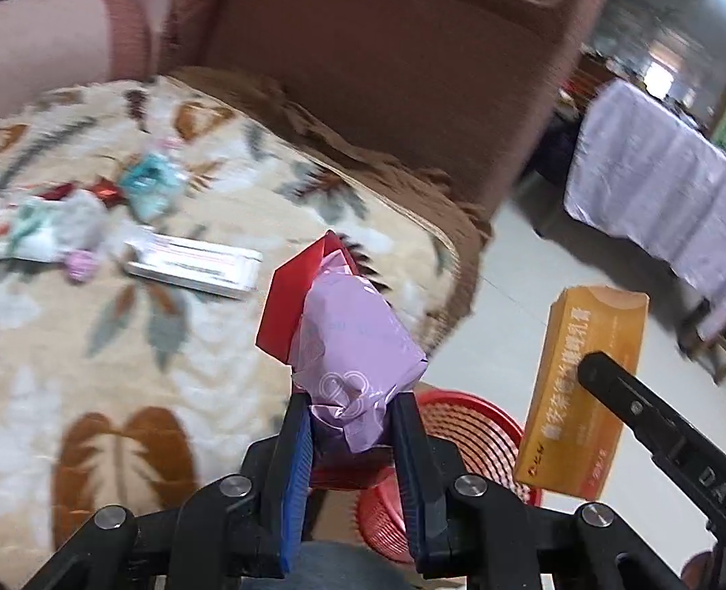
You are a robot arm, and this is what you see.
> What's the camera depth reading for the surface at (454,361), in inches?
38.8 inches
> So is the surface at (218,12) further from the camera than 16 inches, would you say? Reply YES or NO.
YES
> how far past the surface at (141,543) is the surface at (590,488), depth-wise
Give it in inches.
3.9 inches
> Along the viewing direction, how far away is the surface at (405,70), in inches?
23.0 inches
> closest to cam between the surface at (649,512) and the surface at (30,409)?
the surface at (30,409)
